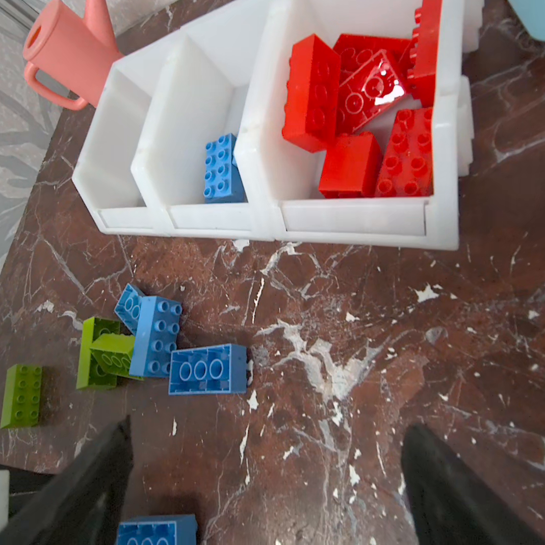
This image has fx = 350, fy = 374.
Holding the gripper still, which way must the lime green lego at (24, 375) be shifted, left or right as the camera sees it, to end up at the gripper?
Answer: right
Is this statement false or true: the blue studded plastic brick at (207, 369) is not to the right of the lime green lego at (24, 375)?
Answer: false
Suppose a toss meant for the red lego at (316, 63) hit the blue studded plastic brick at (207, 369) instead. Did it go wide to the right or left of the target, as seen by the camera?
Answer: left
